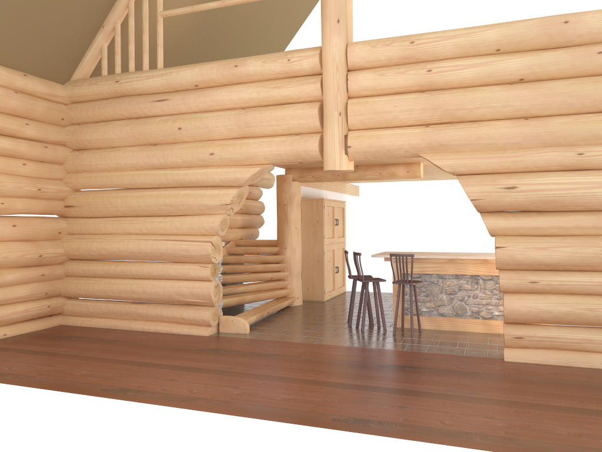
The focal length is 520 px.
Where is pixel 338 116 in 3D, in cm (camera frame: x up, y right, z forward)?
(160, 55, 764)

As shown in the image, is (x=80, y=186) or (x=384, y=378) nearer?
(x=384, y=378)

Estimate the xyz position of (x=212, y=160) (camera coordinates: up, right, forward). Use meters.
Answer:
(1.06, -1.44, 8.49)

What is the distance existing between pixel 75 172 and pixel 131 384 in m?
5.13

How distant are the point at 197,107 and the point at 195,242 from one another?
224 cm

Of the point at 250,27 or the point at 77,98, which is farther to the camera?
the point at 250,27

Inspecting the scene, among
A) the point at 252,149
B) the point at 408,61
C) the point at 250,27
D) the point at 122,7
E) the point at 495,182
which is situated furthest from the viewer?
the point at 250,27

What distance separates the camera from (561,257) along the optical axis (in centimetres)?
662

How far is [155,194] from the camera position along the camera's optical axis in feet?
29.3

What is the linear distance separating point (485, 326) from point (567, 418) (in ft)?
12.5

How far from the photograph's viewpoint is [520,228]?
22.6 feet

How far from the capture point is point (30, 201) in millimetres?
8958

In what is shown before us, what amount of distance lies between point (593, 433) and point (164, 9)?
32.2 feet

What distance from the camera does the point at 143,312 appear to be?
29.4 ft

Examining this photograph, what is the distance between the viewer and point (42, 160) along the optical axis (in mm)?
9107

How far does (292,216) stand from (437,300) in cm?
395

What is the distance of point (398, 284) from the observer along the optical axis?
8502mm

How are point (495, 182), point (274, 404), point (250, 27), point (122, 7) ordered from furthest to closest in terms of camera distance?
1. point (250, 27)
2. point (122, 7)
3. point (495, 182)
4. point (274, 404)

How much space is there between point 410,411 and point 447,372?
4.85 ft

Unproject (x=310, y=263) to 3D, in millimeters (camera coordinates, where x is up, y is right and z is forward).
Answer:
(-894, 229, 12293)

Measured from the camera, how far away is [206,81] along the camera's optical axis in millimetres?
8582

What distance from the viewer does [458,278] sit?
879 centimetres

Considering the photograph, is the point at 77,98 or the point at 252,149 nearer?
the point at 252,149
